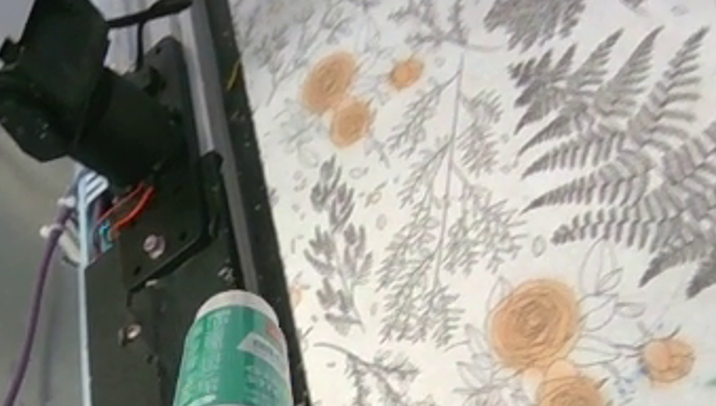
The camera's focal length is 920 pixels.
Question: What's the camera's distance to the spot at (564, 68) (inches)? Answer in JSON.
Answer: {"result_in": 17.4}

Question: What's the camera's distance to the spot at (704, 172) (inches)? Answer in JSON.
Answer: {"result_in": 14.8}

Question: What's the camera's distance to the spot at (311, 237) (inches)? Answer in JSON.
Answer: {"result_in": 19.3}

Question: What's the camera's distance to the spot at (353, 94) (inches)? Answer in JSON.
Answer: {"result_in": 20.6}

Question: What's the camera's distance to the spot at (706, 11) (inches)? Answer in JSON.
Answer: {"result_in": 16.2}

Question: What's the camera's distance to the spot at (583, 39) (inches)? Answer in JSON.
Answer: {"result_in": 17.5}

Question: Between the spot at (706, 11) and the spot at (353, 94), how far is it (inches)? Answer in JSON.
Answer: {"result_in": 7.3}

